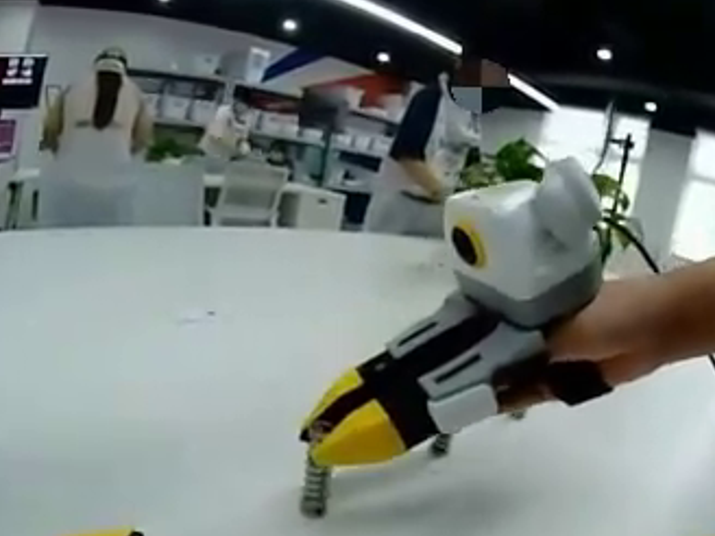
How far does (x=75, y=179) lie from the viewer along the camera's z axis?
3.170 feet

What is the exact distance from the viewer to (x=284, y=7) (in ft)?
16.046

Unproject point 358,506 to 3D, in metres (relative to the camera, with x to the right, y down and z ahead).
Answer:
(-0.002, 0.143, 0.253)

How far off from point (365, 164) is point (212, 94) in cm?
201.6

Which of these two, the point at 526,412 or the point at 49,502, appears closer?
the point at 49,502

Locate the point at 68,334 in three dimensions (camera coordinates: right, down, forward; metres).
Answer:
(-0.303, 0.057, 0.411)

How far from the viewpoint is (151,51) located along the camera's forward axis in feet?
14.826

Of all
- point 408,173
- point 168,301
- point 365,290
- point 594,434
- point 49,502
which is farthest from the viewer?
point 408,173

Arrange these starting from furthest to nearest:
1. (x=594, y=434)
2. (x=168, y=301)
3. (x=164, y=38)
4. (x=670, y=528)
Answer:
(x=164, y=38)
(x=168, y=301)
(x=594, y=434)
(x=670, y=528)

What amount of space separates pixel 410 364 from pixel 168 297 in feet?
1.391

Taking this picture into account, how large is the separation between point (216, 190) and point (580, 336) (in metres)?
3.109

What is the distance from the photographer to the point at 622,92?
456.2 centimetres

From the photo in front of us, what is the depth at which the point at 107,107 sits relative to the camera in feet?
6.682

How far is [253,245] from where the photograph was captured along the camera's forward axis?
1.018m

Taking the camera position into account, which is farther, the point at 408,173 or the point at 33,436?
the point at 408,173

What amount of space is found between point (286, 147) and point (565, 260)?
464.8 cm

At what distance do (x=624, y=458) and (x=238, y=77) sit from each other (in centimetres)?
565.0

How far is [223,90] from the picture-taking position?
16.619ft

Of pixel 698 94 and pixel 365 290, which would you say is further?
pixel 698 94

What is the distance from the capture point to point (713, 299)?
0.683ft

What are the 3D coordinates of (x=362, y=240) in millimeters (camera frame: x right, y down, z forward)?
(14, -78, 1317)

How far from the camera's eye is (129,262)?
2.341 feet

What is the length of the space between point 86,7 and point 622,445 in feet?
19.251
